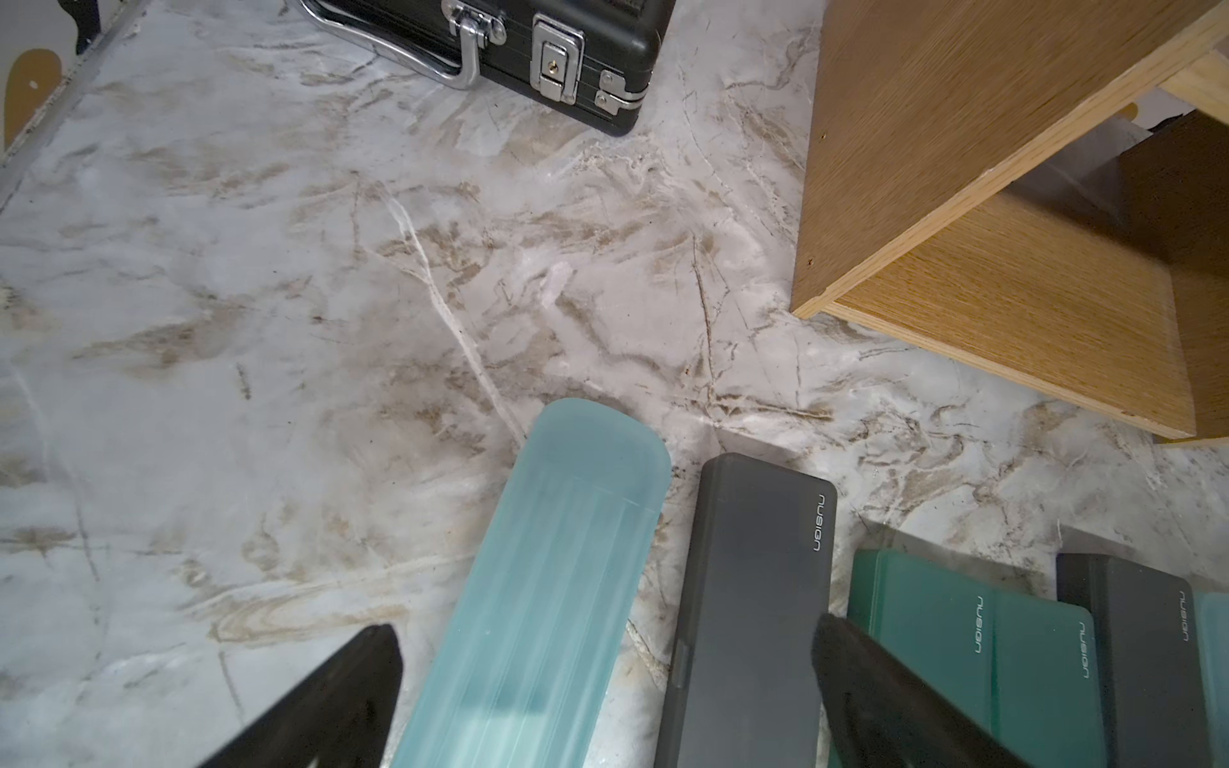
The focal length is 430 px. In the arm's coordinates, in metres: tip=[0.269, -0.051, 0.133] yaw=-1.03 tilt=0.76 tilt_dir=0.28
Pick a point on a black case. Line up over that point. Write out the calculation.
Black case: at (745, 599)
Going straight down, the gripper lands at: (550, 579)
Gap right in the picture ≈ 0.093 m
Gap up in the picture ≈ -0.009 m
Picture right, in the arm's axes = (cos(yaw), sin(yaw)) = (cos(-1.03), sin(-1.03)) = (0.515, -0.857)
Picture up, in the arm's axes = (-sin(yaw), cos(yaw)) = (0.857, 0.515)
Move = gap right × picture right + gap up × picture up = 0.093 × (0.515, -0.857) + (-0.009) × (0.857, 0.515) = (0.040, -0.084) m
New position = tip + move = (0.269, -0.051) + (0.040, -0.084) = (0.309, -0.135) m
Length of the move = √(0.040² + (-0.084)²) = 0.093 m
Lined up before moving (within 0.02 m)? 0.093 ≥ 0.02, so no
